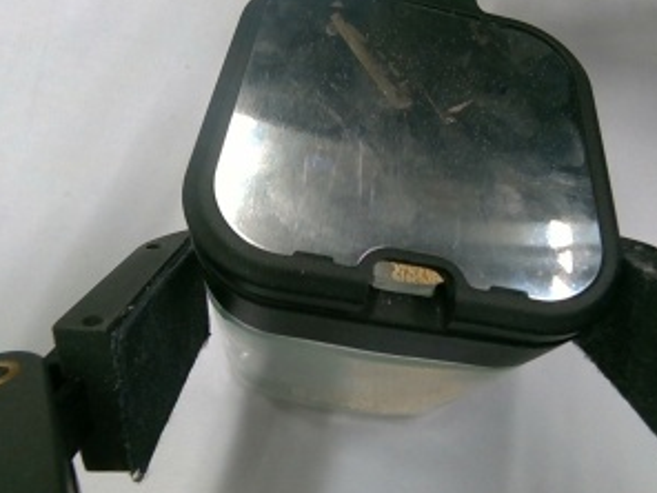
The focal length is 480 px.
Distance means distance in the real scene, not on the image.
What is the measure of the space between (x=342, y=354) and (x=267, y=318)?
0.016 metres

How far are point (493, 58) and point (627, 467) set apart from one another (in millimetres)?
140

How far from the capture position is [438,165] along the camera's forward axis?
75mm

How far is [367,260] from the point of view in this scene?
0.066 meters

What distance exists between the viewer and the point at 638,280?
0.261 feet

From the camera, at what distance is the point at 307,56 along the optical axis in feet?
0.267

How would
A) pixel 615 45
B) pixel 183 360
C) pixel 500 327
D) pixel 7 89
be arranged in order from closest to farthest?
1. pixel 500 327
2. pixel 183 360
3. pixel 7 89
4. pixel 615 45

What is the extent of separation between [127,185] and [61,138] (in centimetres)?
3.3

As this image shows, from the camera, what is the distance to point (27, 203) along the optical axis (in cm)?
16.8

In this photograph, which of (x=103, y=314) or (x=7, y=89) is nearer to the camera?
(x=103, y=314)

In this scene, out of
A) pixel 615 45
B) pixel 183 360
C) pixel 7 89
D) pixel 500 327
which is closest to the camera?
pixel 500 327

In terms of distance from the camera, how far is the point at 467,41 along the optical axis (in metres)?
0.088

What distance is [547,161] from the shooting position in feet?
0.256

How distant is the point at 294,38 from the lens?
0.083 metres

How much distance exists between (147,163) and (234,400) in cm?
9.3

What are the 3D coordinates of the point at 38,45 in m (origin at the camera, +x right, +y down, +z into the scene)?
(-0.119, -0.082, 0.200)

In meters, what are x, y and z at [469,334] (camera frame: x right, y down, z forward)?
(0.020, 0.013, 0.069)

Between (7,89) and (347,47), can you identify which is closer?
(347,47)

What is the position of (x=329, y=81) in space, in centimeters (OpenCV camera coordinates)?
(0.0, -2.7, 8.0)

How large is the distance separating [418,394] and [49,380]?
0.067 meters

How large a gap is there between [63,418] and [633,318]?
0.090 m

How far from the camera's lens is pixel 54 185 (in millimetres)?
172
